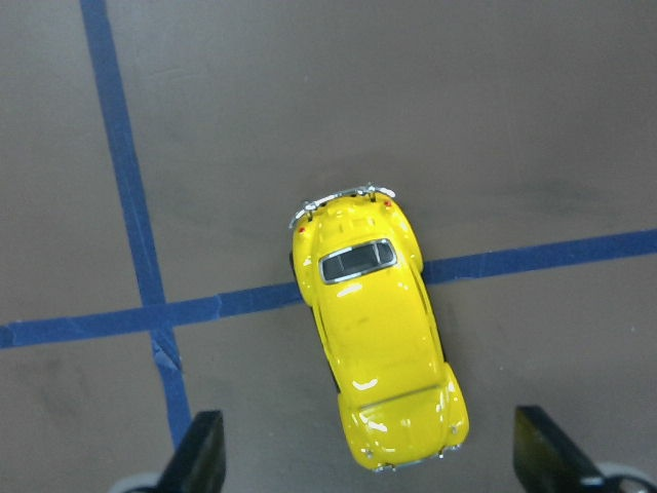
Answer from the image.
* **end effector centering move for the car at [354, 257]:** Left by 0 cm / up by 5 cm.
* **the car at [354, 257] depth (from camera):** 16 cm.
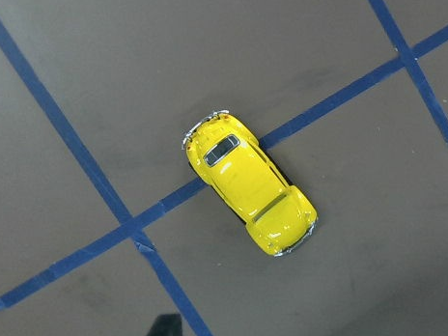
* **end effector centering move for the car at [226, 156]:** Left by 5 cm / up by 5 cm.
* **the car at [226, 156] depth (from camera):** 30 cm.
